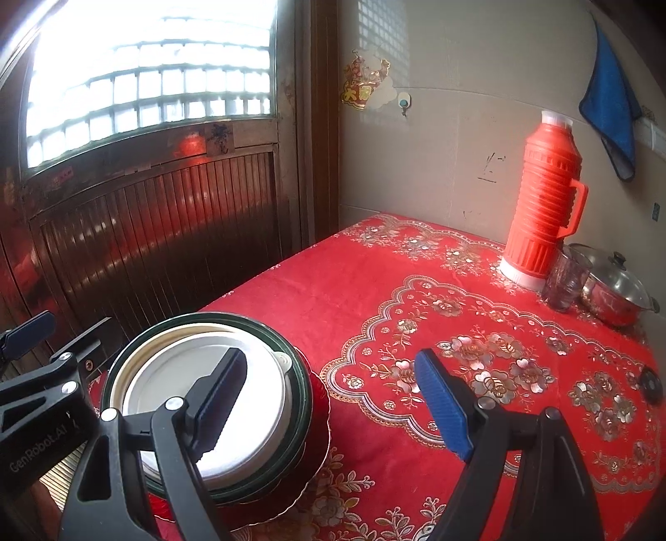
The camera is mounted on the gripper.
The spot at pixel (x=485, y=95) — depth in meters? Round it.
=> Looks like 0.42m.
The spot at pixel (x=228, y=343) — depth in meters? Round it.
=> Looks like 0.20m.
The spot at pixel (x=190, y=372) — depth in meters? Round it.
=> Looks like 0.19m.
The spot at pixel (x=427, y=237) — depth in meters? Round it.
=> Looks like 0.59m.
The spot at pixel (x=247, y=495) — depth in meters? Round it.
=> Looks like 0.10m.
